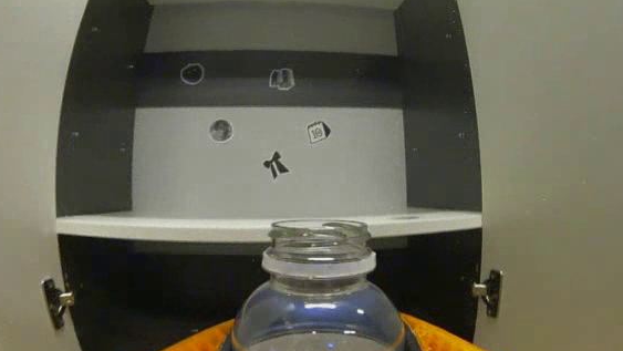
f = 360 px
Q: What distance separates pixel x=270, y=207 from pixel x=509, y=23 (cm)? No need to be exact.
A: About 46 cm apart.
Q: Depth reading at pixel x=270, y=207 (cm)? No need to be exact.
A: Approximately 59 cm.
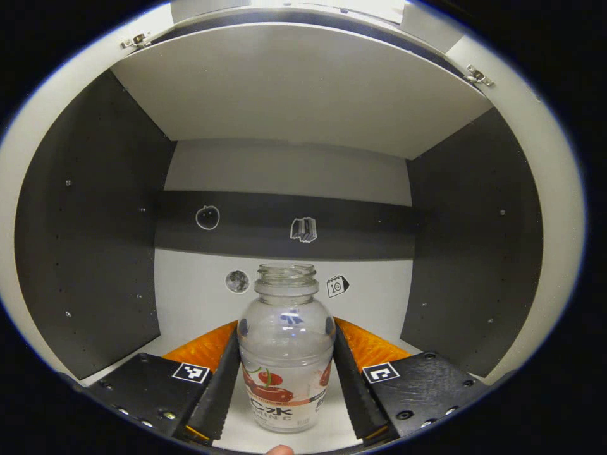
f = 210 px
Q: What distance separates pixel x=441, y=235 from the bottle seen at x=286, y=354 (cm)? No need to be exact.
A: About 30 cm apart.
Q: Depth reading at the pale shelf seen at x=187, y=303 (cm)? No need to be exact.
A: Approximately 28 cm.
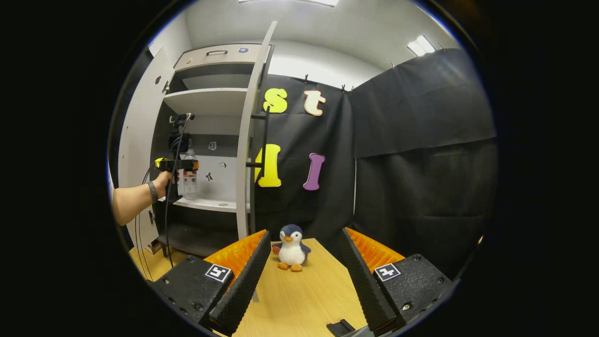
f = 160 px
Q: What distance separates pixel x=274, y=156 from pixel x=275, y=119 (cm)? No need to be exact.
A: About 31 cm apart.
Q: Depth reading at pixel x=358, y=278 (cm)? No need to be exact.
A: Approximately 7 cm.
